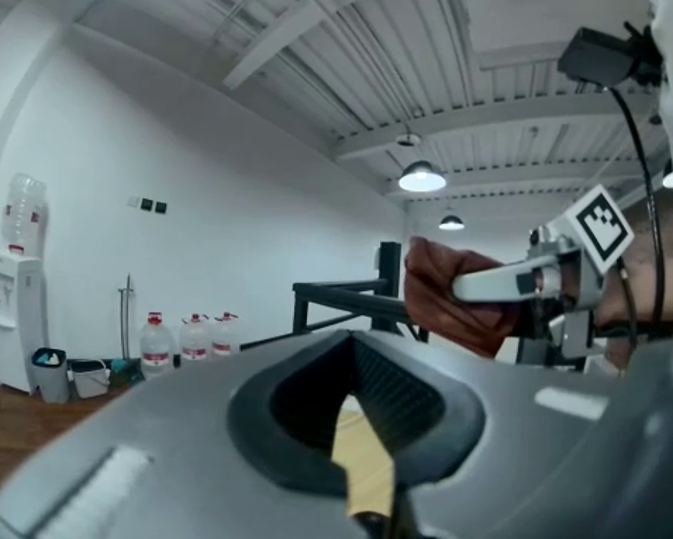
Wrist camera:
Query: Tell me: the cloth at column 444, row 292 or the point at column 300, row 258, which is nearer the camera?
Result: cloth at column 444, row 292
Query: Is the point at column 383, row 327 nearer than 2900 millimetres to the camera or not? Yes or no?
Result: Yes.
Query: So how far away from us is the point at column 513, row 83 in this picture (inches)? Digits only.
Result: 46.5
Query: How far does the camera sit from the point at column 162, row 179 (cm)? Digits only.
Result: 130.3
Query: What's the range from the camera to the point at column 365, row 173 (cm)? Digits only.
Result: 354.6
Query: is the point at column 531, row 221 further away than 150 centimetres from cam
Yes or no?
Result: Yes.
